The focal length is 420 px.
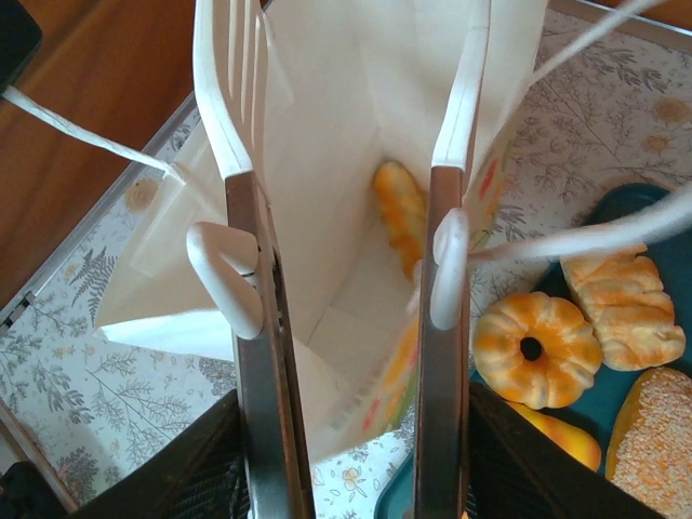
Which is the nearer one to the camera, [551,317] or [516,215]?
[551,317]

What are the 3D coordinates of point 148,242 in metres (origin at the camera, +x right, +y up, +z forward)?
(-0.076, 0.008, 0.159)

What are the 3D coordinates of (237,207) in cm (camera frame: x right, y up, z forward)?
(-2.4, 1.2, 9.0)

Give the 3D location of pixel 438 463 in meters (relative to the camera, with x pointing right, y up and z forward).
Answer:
(0.016, -0.036, 0.076)

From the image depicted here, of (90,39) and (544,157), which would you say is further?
(90,39)

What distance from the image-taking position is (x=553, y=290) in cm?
35.3

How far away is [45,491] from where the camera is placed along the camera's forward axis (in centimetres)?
40.8

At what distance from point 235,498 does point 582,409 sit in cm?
32.6

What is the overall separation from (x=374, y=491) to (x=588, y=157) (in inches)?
14.10

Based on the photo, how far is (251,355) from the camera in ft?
0.262

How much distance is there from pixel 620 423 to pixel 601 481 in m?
0.306

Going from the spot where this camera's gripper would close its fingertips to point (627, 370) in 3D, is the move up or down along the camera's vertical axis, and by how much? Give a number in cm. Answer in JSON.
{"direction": "down", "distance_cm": 4.4}

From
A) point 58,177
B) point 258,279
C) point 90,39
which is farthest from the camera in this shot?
point 58,177

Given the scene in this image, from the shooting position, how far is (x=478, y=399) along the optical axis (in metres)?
0.080

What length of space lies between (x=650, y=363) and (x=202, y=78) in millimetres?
336

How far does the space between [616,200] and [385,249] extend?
0.210 meters

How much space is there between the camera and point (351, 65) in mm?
247

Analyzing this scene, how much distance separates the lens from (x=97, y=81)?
0.491m

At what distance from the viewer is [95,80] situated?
0.488m

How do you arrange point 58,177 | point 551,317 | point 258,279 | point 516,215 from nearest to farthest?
point 258,279, point 551,317, point 516,215, point 58,177

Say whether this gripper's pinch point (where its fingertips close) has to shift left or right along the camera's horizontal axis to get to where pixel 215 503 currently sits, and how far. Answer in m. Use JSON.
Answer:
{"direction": "left", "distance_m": 0.024}

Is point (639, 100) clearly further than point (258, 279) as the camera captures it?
Yes

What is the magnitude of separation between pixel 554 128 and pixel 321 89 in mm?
283

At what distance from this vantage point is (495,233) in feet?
1.287

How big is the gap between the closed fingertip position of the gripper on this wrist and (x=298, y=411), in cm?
1.7

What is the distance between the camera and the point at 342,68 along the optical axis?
0.241m

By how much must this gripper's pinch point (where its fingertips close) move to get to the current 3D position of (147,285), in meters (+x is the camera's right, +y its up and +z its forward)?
(-0.077, 0.024, 0.062)
